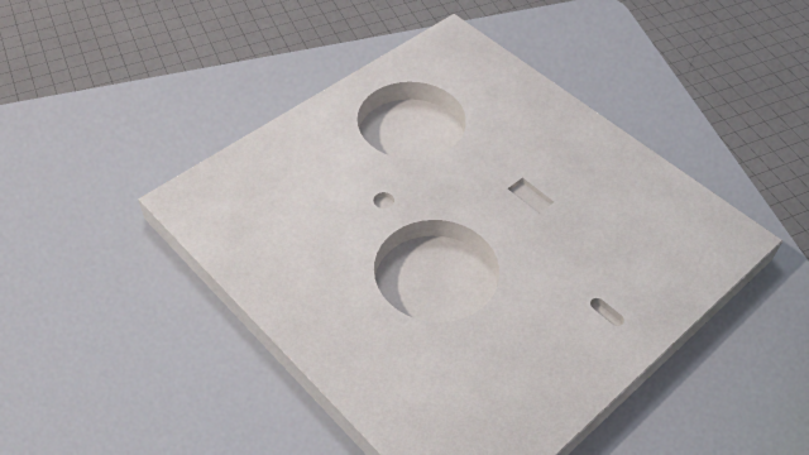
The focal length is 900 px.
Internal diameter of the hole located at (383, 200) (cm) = 1 centimetre
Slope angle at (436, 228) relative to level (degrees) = 90 degrees
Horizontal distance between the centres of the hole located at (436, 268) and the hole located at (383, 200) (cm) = 4 centimetres
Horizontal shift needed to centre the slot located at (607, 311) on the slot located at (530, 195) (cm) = 7 centimetres
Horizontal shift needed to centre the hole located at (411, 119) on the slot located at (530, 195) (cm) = 7 centimetres
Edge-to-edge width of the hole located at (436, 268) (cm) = 5 centimetres
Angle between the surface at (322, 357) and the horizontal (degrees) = 0 degrees
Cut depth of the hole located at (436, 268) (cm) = 1 centimetre
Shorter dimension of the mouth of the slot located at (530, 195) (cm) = 1 centimetre
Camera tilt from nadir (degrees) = 38 degrees
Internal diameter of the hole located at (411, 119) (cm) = 5 centimetres
